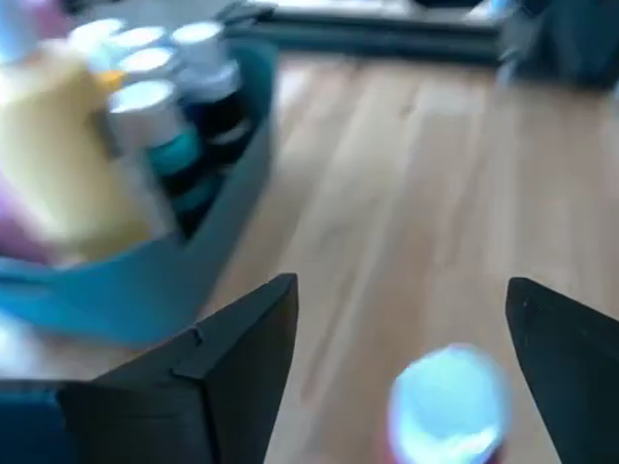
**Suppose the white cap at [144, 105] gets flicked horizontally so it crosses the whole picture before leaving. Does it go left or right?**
right

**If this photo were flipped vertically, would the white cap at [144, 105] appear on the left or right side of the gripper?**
left

